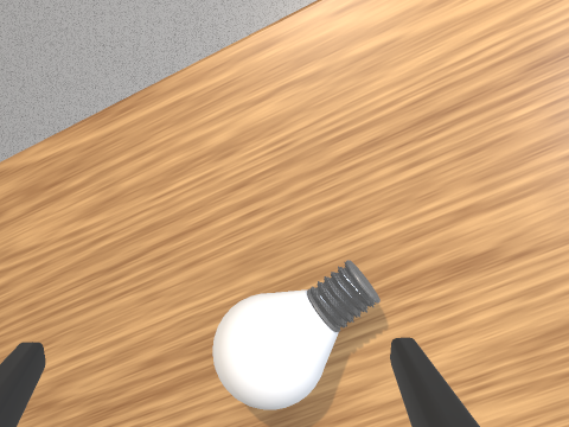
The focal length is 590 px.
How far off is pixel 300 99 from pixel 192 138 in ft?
0.21

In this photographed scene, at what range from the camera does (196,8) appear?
1.17 meters

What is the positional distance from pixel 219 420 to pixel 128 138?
167mm

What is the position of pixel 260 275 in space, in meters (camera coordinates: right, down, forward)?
(-0.013, 0.034, 0.320)

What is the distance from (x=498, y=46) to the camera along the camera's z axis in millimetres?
298

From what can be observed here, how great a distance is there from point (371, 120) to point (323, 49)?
0.150 feet

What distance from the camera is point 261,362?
26.4cm

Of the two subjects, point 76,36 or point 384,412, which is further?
point 76,36

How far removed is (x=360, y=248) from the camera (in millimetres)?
311

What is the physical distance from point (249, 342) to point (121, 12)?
1089mm

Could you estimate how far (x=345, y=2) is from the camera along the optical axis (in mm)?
308

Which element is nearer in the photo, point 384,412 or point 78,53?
point 384,412

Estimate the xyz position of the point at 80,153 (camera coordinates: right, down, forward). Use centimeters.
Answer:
(-11.8, -3.5, 33.3)

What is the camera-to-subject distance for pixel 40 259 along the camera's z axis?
1.113 feet

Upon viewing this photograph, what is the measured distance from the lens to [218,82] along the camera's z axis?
32.0 cm

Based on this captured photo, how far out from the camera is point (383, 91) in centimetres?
30.7
